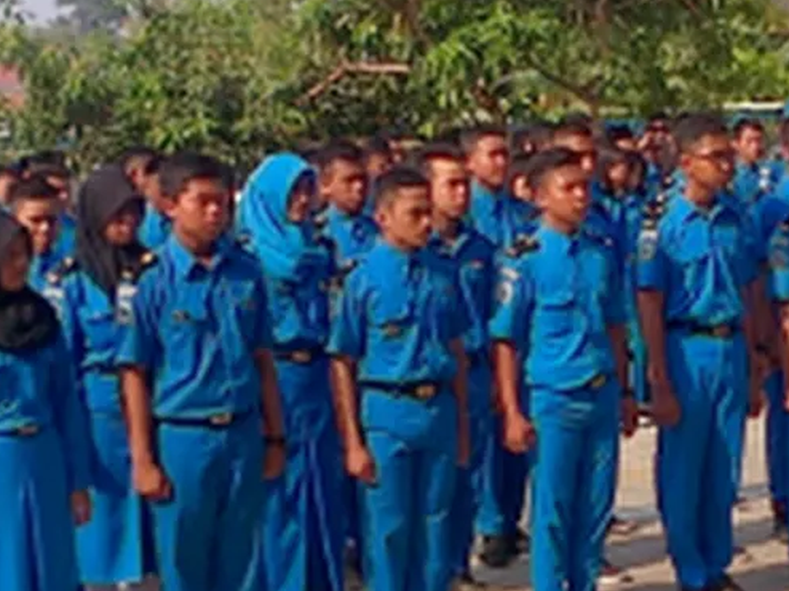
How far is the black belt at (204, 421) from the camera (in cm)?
539.8
